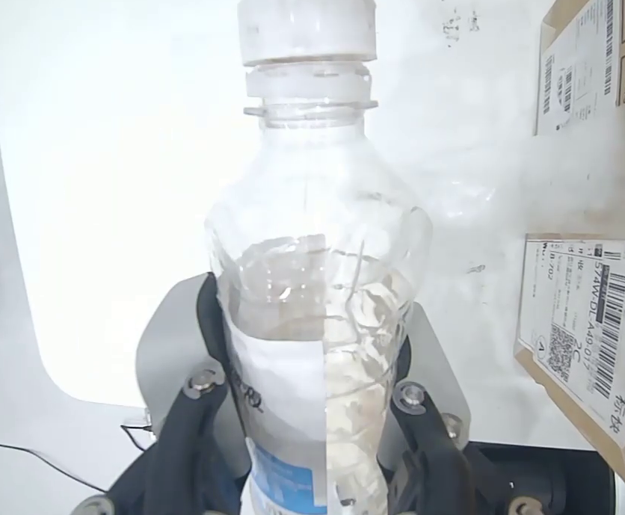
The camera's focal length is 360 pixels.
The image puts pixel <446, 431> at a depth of 3.2 inches.
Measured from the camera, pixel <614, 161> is 6.0 inches away.
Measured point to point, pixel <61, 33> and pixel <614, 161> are 16.1 inches apart.
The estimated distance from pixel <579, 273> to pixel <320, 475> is 6.5 inches.
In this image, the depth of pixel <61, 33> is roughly 12.5 inches.
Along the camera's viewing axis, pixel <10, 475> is 48.0 inches out.
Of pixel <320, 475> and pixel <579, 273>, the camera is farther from pixel <579, 273>.
